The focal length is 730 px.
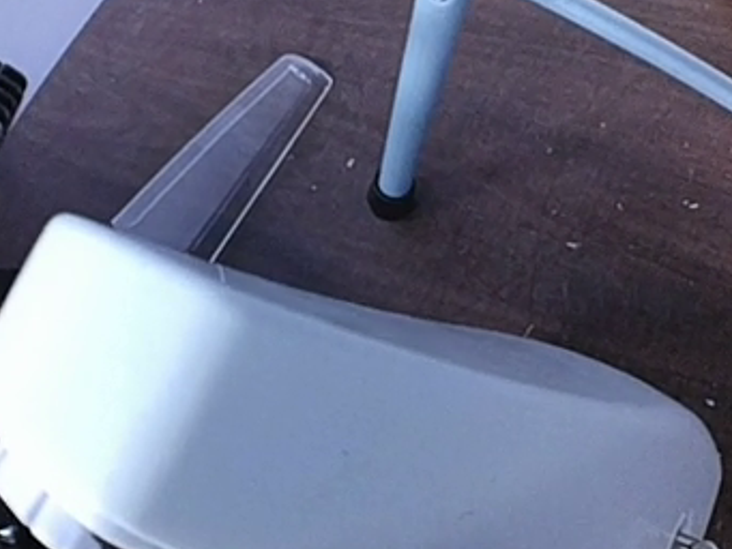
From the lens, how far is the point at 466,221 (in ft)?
0.974

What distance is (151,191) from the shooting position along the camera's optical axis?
1.315 ft

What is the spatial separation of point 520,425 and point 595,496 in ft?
0.123

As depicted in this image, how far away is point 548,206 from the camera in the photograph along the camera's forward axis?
28.1 cm

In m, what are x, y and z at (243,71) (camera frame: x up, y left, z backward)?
(0.121, 0.074, -0.421)

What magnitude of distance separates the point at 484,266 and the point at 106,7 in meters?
0.452

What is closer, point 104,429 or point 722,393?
point 104,429

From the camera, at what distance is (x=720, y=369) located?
22.2 centimetres

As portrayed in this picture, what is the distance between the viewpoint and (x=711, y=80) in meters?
0.173

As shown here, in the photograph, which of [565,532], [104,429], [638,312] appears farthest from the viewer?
[638,312]

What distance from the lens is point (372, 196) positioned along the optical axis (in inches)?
11.68

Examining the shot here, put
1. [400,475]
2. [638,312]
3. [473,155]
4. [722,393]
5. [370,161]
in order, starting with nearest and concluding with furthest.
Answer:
[400,475] → [722,393] → [638,312] → [473,155] → [370,161]

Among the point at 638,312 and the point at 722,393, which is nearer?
the point at 722,393

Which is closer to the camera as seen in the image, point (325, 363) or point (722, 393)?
point (325, 363)

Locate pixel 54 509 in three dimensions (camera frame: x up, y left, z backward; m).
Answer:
(-0.024, 0.033, -0.069)

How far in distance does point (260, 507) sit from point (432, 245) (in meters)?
0.234

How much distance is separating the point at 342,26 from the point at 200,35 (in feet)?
0.402

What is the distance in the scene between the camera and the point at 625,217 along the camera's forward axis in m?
0.263

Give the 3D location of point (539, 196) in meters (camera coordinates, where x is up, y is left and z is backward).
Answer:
(0.031, -0.069, -0.285)

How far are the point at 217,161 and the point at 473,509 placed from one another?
32.1 centimetres

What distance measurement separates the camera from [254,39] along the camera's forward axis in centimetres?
43.0

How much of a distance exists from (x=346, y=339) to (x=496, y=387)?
3.0 cm

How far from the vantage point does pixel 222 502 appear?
70 mm
